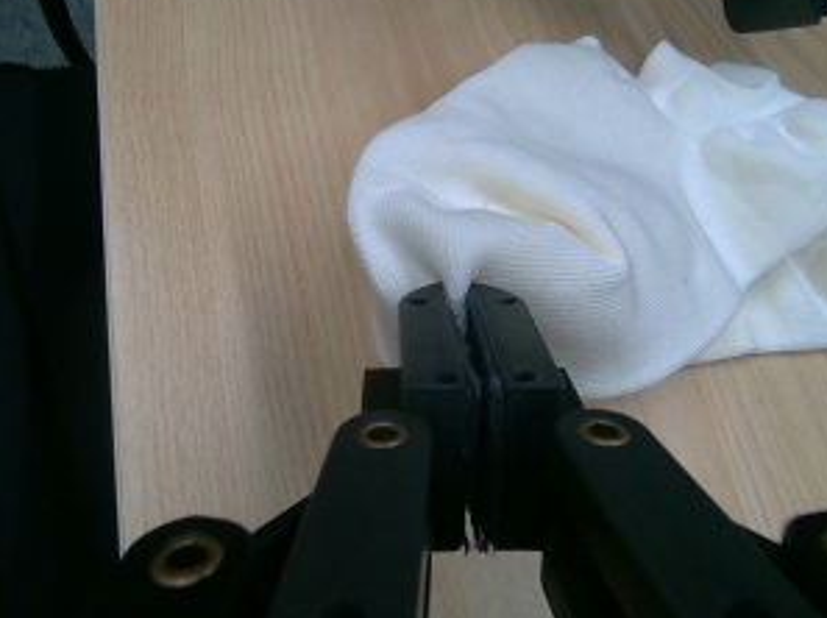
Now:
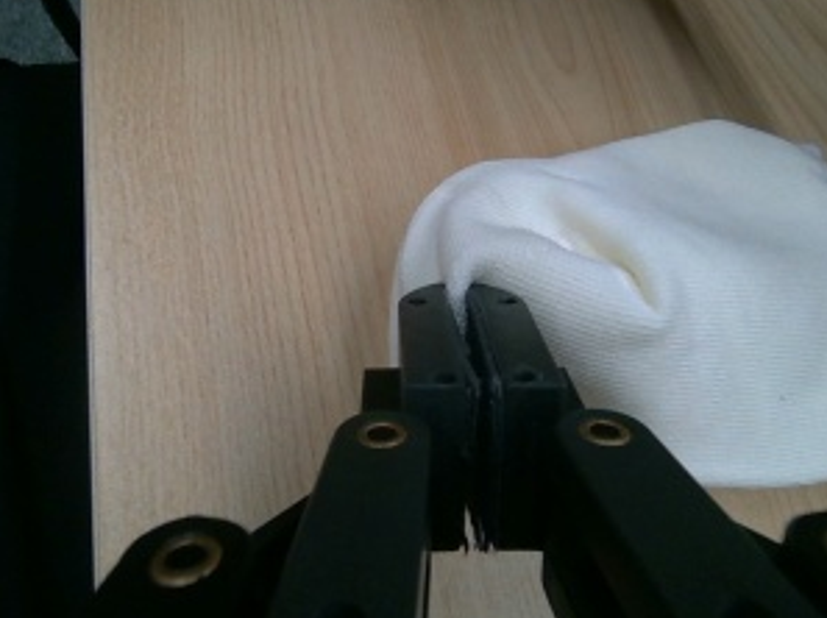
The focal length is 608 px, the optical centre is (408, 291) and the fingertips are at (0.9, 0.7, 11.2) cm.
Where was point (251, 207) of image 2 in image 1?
[245, 165]
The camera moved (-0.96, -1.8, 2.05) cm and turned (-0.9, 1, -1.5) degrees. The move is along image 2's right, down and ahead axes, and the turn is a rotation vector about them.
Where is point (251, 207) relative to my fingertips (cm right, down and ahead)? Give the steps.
Same point in image 1: (245, 165)
Lens distortion: small
Corrected for the turn = (245, 165) rotated by (0.9, -1, 1.5) degrees = (237, 150)
Parallax in y = 150 - 207 = -57 px
Pixels from centre = 150 - 291 = -141 px
Depth = (focal length × move down - pixels from centre × move ahead) / parallax = (608 × (-1.8) - (-141) × 2.05) / (-57) = (-1094.4 - (-289.05)) / (-57) = -805.35 / (-57) = 14.1 cm
Right of the camera = (x - centre x) × depth / focal length = (251 - 408) × 14.1 / 608 = -3.6 cm
Down from the camera = (y - centre y) × depth / focal length = (207 - 291) × 14.1 / 608 = -1.9 cm
From the fingertips = (right, down, depth) - fingertips = (-3.6, -1.9, 14.1) - (0.9, 0.7, 11.2) = (-4.5, -2.6, 2.9) cm
If I closed now, would that point be between the fingertips? no
